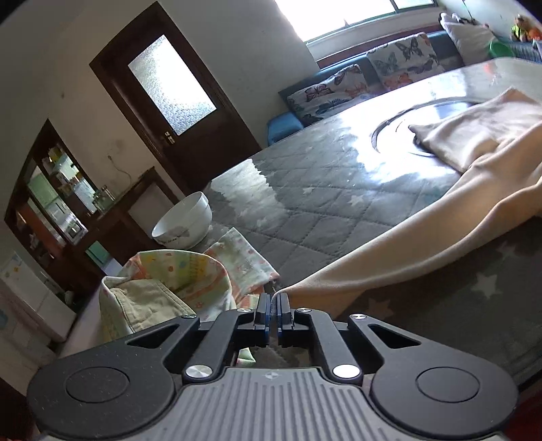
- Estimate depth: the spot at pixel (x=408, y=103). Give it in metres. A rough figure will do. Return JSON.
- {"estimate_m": 0.5}
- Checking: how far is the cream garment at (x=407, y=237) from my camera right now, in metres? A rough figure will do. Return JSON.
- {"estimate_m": 0.2}
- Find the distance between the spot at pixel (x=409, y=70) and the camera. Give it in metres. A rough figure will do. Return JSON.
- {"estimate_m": 1.4}
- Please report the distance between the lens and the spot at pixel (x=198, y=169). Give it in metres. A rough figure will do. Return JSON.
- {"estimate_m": 2.3}
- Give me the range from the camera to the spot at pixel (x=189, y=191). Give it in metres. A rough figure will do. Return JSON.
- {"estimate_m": 2.3}
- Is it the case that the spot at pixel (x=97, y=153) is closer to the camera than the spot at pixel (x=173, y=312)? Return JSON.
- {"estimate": false}
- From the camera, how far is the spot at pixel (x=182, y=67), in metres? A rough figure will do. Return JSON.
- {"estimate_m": 1.8}
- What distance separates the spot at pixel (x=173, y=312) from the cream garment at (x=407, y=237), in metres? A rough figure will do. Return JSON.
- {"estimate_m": 0.2}
